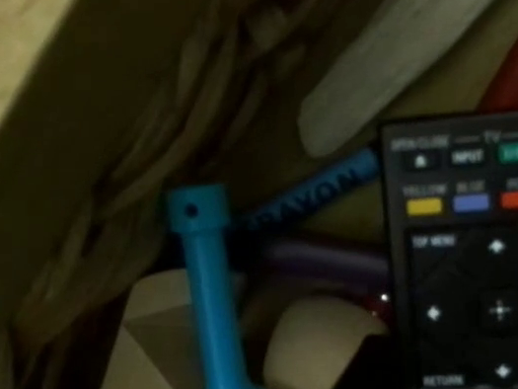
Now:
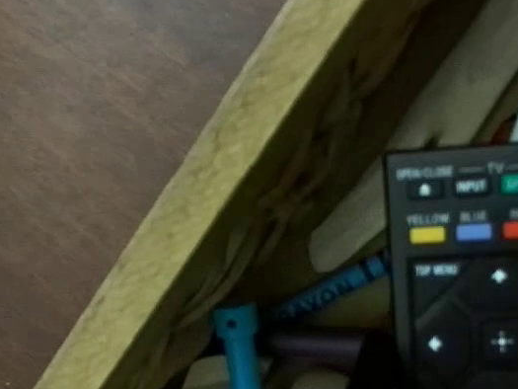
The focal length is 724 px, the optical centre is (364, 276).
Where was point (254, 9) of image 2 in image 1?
out of view
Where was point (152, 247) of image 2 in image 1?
out of view
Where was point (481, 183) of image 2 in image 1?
moved
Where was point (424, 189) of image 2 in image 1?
moved
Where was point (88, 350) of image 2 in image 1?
out of view
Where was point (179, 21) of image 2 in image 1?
out of view
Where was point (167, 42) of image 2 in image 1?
out of view
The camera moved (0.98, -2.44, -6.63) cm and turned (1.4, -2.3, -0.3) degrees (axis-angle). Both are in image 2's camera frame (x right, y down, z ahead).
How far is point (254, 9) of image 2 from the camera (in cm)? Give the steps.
Match in image 1: out of view, so can't triangulate
Depth ~ 24.3 cm
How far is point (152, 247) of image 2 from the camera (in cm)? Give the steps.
Match in image 1: out of view, so can't triangulate
Depth ~ 13.9 cm
